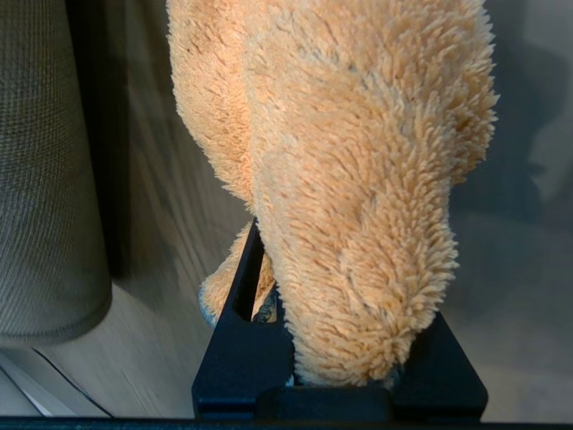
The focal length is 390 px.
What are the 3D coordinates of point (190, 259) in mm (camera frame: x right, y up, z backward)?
(-82, -38, -324)

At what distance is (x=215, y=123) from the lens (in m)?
0.094

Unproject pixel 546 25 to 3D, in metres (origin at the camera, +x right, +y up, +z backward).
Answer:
(0.083, 0.061, -0.121)

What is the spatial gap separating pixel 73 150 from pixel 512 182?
26.4 centimetres

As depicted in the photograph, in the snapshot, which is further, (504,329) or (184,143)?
(184,143)

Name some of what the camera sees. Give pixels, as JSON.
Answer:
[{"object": "cloth", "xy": [356, 180]}]

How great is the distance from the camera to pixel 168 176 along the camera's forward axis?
273 millimetres

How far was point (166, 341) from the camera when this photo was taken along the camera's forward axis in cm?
47.4

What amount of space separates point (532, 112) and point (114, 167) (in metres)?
0.285

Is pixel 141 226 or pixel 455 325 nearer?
pixel 455 325

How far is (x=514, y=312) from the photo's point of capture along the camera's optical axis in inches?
7.30

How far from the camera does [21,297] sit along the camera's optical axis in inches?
11.64

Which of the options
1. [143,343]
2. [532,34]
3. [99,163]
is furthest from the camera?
[143,343]

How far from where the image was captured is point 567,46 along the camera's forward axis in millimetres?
121

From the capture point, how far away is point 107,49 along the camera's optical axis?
0.233m

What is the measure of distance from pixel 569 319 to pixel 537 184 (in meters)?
0.071

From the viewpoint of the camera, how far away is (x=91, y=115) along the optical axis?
0.938 ft

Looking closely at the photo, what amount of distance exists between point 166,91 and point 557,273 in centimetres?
22.1
